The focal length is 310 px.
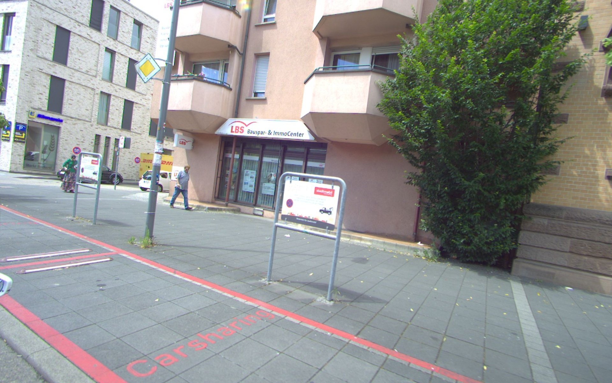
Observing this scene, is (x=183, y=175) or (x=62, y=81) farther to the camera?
(x=62, y=81)

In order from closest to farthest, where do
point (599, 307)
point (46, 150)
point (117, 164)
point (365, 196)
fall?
point (599, 307)
point (365, 196)
point (46, 150)
point (117, 164)

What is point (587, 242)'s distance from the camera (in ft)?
21.1

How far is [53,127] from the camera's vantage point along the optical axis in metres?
23.0

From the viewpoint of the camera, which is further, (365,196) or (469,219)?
(365,196)

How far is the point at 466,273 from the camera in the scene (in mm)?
6790

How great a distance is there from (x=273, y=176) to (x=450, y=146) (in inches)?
284

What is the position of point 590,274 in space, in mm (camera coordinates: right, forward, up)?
(5734, 6363, -1455)

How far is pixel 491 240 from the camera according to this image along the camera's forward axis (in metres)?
6.80

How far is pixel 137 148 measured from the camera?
93.9 ft

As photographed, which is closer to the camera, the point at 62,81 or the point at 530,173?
the point at 530,173

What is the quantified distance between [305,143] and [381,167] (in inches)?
115

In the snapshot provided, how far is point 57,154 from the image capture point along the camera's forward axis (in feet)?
76.6

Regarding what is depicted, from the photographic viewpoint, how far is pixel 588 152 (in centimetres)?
657

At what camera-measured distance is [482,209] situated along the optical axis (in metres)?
6.98

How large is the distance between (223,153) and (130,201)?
4.10 m

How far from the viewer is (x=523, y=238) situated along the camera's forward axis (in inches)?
275

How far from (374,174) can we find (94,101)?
25062 mm

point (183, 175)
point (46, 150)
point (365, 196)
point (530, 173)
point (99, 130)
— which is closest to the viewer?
point (530, 173)

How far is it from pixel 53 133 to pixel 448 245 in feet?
90.2

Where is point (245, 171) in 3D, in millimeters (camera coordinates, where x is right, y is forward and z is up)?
(-2556, 13034, 1132)

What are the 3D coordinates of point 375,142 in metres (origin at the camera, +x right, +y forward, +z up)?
(2.07, 9.48, 1.67)

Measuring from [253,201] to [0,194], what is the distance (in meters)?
8.56
